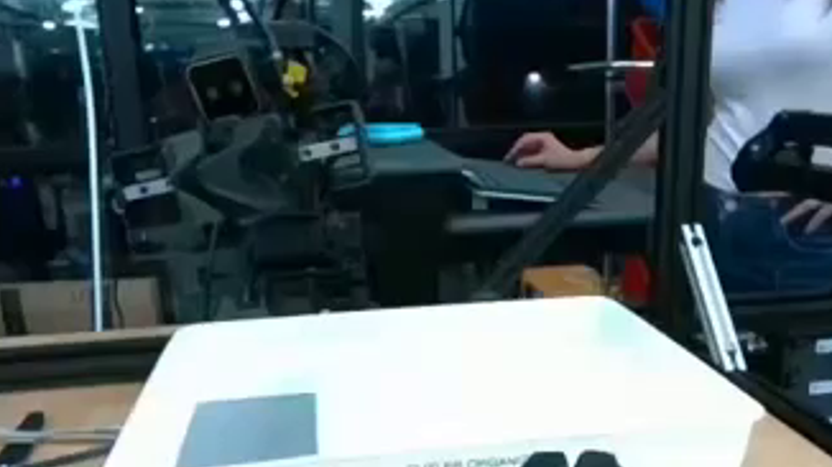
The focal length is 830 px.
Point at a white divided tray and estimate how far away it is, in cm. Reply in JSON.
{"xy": [440, 404], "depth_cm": 64.7}
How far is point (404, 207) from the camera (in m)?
1.077
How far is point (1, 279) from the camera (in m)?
3.204
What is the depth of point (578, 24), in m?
3.031
